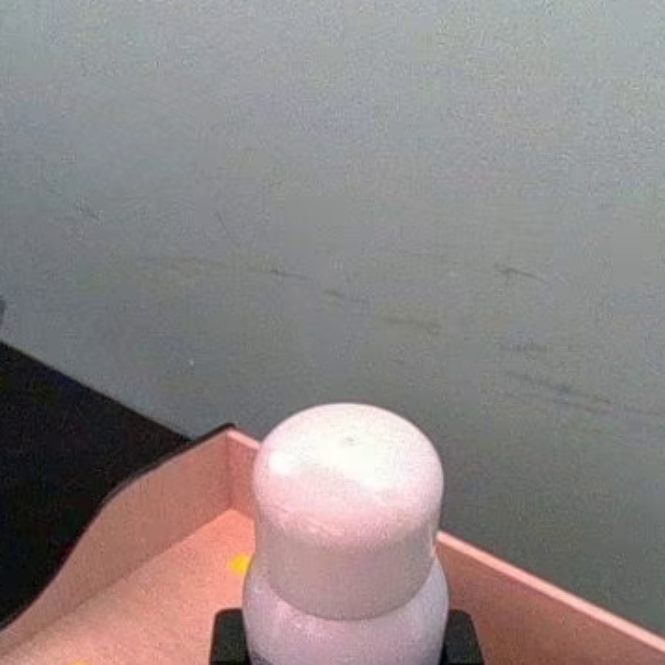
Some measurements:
What's the camera depth reading for the white cap? (in meters) Digits only.
0.121
gripper aperture needed for the white cap? (in meters) Digits only.
0.031
